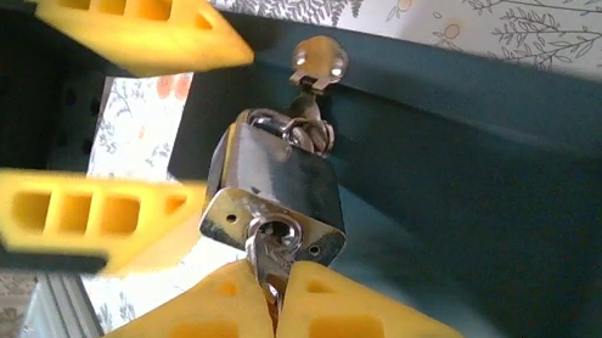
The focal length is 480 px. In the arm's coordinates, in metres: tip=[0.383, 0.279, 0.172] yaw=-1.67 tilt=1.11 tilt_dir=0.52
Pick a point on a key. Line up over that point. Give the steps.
Key: pixel (273, 257)
Where the gripper would land: (571, 285)
Error right in the picture ≈ 0.002 m
Error up in the picture ≈ 0.005 m
Picture right, in the arm's axes = (cos(yaw), sin(yaw)) = (cos(-1.67), sin(-1.67)) = (-0.099, -0.995)
Picture up, in the arm's axes = (-sin(yaw), cos(yaw)) = (0.995, -0.099)
Move = error right × picture right + error up × picture up = 0.002 × (-0.099, -0.995) + 0.005 × (0.995, -0.099) = (0.005, -0.002) m
Target = tip + move = (0.383, 0.279) + (0.005, -0.002) = (0.388, 0.277) m
Distance to move = √(0.005² + (-0.002)²) = 0.005 m
Lined up already (within 0.02 m)? 0.005 < 0.02, so yes
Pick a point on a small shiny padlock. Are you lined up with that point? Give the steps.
Small shiny padlock: pixel (273, 179)
Where the gripper would land: (571, 285)
Error right in the picture ≈ -0.002 m
Error up in the picture ≈ 0.023 m
Picture right, in the arm's axes = (cos(yaw), sin(yaw)) = (cos(-1.67), sin(-1.67)) = (-0.099, -0.995)
Picture up, in the arm's axes = (-sin(yaw), cos(yaw)) = (0.995, -0.099)
Move = error right × picture right + error up × picture up = -0.002 × (-0.099, -0.995) + 0.023 × (0.995, -0.099) = (0.023, 0.000) m
Target = tip + move = (0.383, 0.279) + (0.023, 0.000) = (0.406, 0.279) m
Distance to move = √(0.023² + 0.000²) = 0.023 m
Lined up (within 0.02 m)? 0.023 ≥ 0.02, so no
